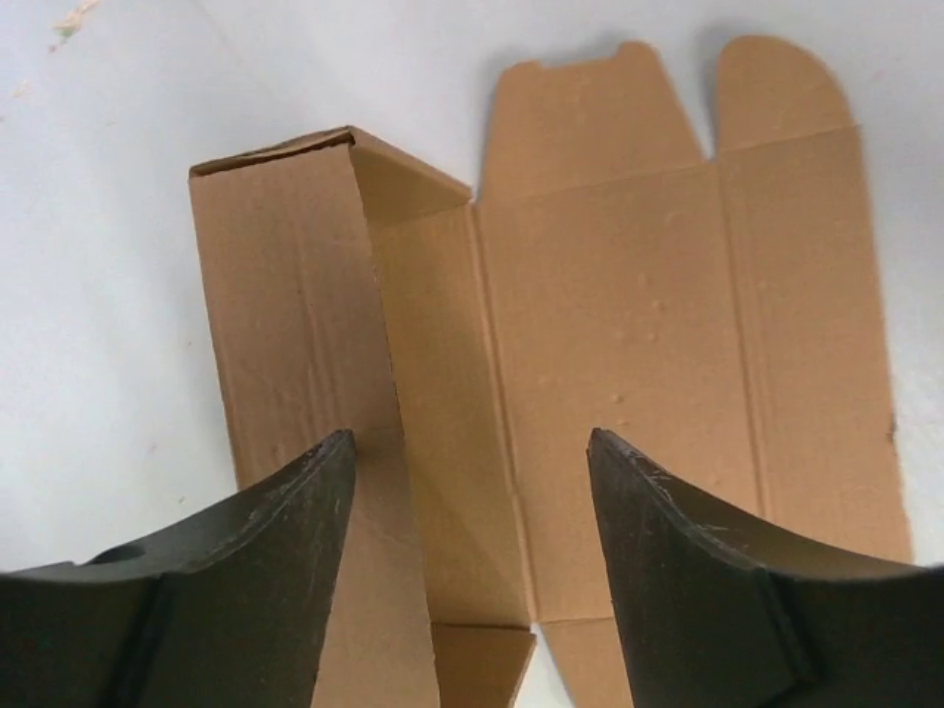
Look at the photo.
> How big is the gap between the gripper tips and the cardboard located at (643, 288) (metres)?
roughly 0.103 metres
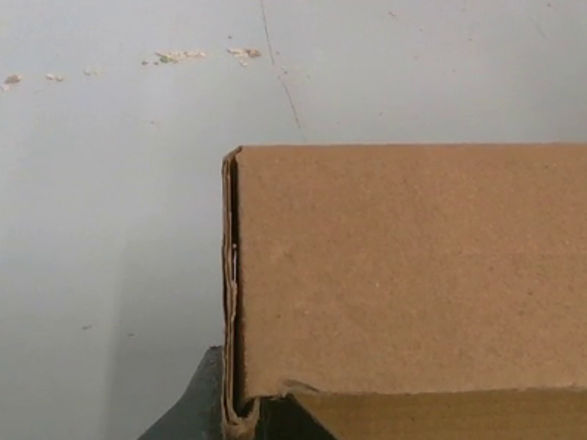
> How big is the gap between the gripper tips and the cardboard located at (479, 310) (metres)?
roughly 0.064 metres
